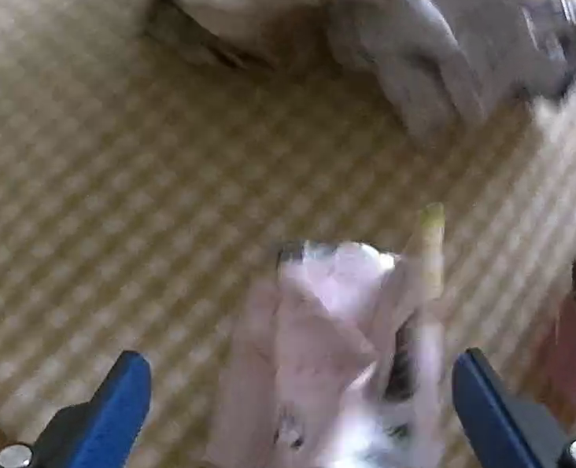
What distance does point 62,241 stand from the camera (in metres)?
0.149

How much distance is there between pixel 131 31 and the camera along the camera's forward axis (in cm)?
17.8

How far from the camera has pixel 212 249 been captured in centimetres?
15.9

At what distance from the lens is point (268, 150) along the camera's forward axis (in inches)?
6.81

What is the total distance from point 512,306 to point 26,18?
0.234 m

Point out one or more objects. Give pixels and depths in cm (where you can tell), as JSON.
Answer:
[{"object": "checked table", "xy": [31, 176], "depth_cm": 15.4}, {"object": "crumpled pink-white wrapper", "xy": [338, 381]}]

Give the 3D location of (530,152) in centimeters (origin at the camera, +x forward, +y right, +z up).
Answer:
(19.5, 10.8, 3.6)

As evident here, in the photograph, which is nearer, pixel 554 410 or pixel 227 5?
pixel 227 5

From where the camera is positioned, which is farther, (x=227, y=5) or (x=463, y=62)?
(x=463, y=62)

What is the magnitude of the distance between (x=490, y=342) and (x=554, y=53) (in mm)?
108

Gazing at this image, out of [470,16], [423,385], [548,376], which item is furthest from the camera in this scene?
[548,376]

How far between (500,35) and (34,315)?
17.9 centimetres

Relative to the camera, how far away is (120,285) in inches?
5.87

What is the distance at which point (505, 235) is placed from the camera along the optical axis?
0.590 feet

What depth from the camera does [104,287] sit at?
148 mm

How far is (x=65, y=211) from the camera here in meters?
0.153

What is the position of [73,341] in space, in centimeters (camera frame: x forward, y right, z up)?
(14.0, -6.8, -3.4)

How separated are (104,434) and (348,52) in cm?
15.1
